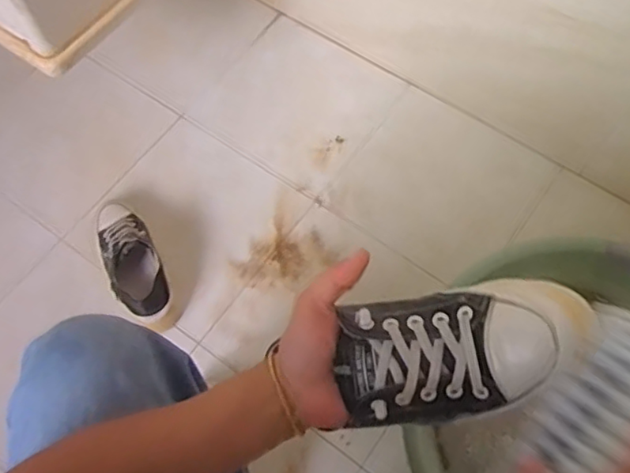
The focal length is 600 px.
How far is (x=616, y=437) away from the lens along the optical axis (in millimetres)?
292

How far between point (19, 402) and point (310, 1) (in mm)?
973

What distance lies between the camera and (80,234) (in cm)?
105.3

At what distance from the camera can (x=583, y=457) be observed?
0.983ft

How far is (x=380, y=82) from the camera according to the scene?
45.01 inches

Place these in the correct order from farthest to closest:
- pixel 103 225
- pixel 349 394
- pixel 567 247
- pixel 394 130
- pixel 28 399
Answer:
pixel 394 130
pixel 103 225
pixel 567 247
pixel 28 399
pixel 349 394

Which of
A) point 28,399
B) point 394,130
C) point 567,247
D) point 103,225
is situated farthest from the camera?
point 394,130

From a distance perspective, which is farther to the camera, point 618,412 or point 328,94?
point 328,94

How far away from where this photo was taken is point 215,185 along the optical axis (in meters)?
1.072

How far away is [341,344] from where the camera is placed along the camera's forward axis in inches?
15.52

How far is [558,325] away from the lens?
0.350 m

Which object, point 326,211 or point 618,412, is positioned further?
point 326,211

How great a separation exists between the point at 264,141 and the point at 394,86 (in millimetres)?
267

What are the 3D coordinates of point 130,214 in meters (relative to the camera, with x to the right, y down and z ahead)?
(-0.307, -0.036, 1.005)

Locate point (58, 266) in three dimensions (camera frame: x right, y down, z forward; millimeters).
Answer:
(-443, 51, 1044)

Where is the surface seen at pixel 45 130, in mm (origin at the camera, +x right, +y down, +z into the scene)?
(-513, -203, 1153)

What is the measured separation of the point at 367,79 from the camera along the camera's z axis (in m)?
1.147

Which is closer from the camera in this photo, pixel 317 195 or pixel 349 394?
pixel 349 394

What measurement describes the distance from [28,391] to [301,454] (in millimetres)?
494

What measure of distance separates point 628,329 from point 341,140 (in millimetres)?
838

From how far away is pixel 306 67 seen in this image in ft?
3.845

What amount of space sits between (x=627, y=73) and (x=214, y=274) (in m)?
0.702

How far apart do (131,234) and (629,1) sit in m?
0.766
